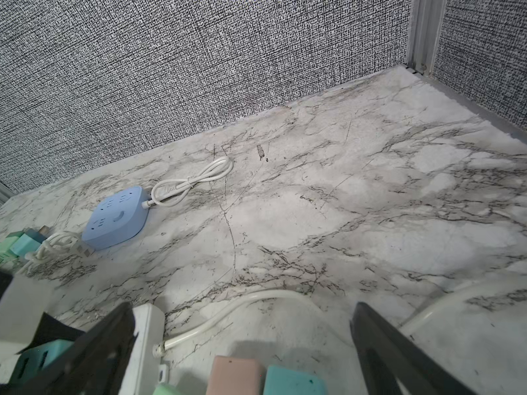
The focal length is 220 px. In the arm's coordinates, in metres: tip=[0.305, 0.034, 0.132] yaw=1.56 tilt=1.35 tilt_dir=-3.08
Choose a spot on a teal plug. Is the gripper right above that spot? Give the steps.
Teal plug: pixel (293, 380)
Going straight down, the gripper lands at: (295, 378)
Gap right in the picture ~ -0.001 m
Gap up in the picture ~ -0.001 m
Picture right, in the arm's axes = (cos(yaw), sin(yaw)) = (cos(1.56), sin(1.56)) = (0.011, 1.000)
Picture up, in the arm's axes = (-sin(yaw), cos(yaw)) = (-1.000, 0.011)
Move = gap right * picture right + gap up * picture up = -0.001 * (0.011, 1.000) + (-0.001) * (-1.000, 0.011) = (0.001, -0.001) m
Goal = tip + move = (0.305, 0.034) + (0.001, -0.001) = (0.306, 0.033) m
Distance to move = sqrt(0.001**2 + (-0.001)**2) = 0.001 m
Lined up (within 0.02 m)? 0.001 < 0.02, so yes
